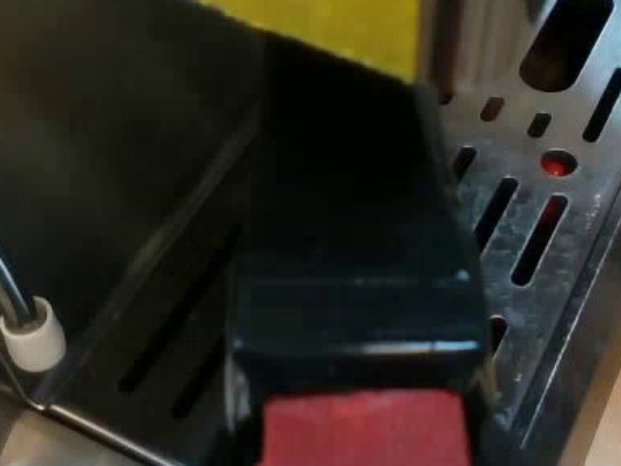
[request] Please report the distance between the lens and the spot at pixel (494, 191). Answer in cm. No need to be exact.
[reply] about 30 cm
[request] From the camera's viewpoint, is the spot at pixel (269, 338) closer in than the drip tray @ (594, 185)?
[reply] yep
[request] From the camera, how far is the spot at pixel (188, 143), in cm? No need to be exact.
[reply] about 28 cm
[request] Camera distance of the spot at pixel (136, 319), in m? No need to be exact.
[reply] about 0.27 m
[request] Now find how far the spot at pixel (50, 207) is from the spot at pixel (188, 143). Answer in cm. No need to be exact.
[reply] about 6 cm
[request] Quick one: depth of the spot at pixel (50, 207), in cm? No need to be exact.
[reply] about 23 cm
